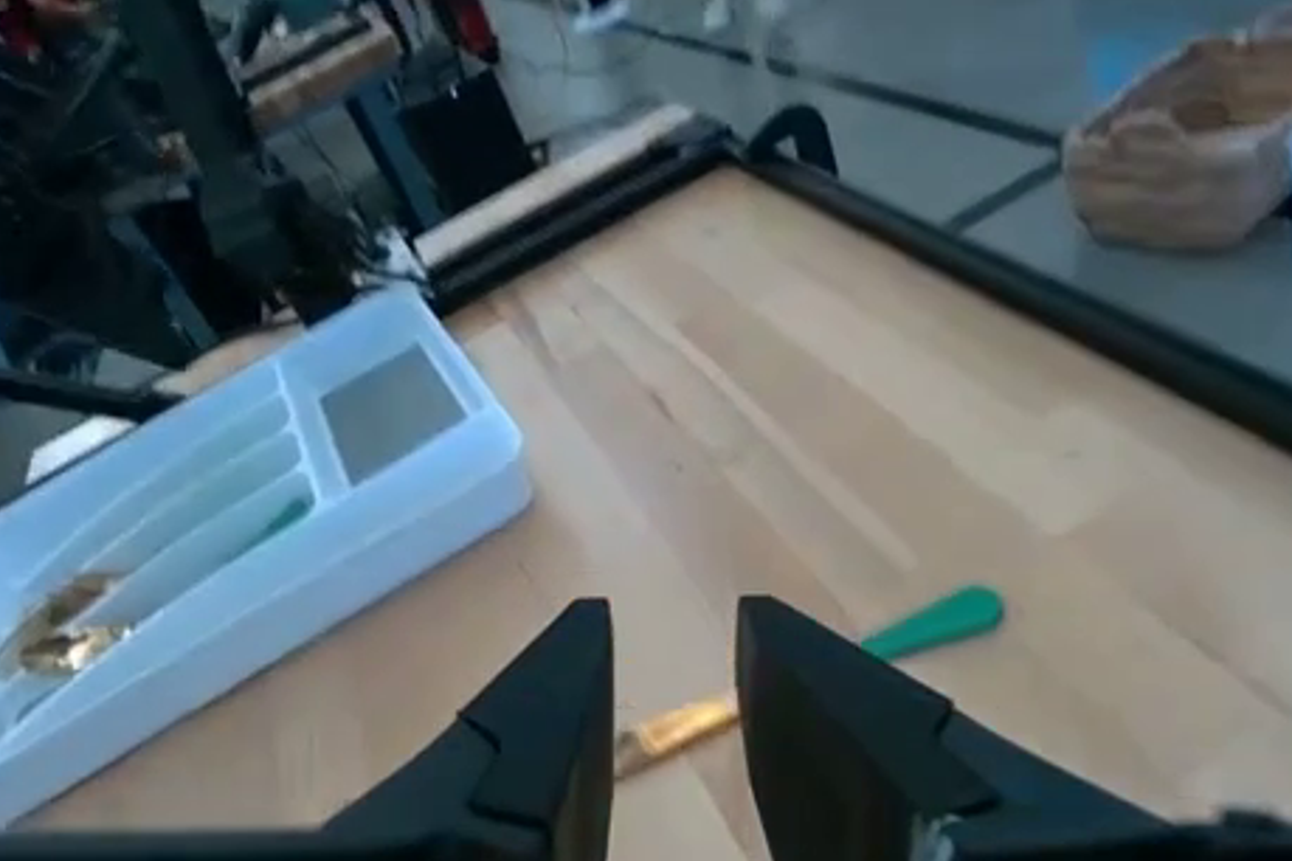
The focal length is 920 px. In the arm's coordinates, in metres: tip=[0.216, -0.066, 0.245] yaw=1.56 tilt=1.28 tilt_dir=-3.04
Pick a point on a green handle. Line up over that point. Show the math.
Green handle: at (964, 617)
Where the gripper would land: below the picture
Error right in the picture ~ 0.068 m
Error up in the picture ~ 0.197 m
Picture right, in the arm's axes = (cos(yaw), sin(yaw)) = (cos(1.56), sin(1.56)) = (0.011, 1.000)
Picture up, in the arm's axes = (-sin(yaw), cos(yaw)) = (-1.000, 0.011)
Move = error right * picture right + error up * picture up = 0.068 * (0.011, 1.000) + 0.197 * (-1.000, 0.011) = (-0.196, 0.070) m
New position = tip + move = (0.216, -0.066) + (-0.196, 0.070) = (0.020, 0.004) m
Distance to move = sqrt((-0.196)**2 + 0.070**2) = 0.208 m
Lined up before the move (within 0.02 m)? 0.208 >= 0.02, so no
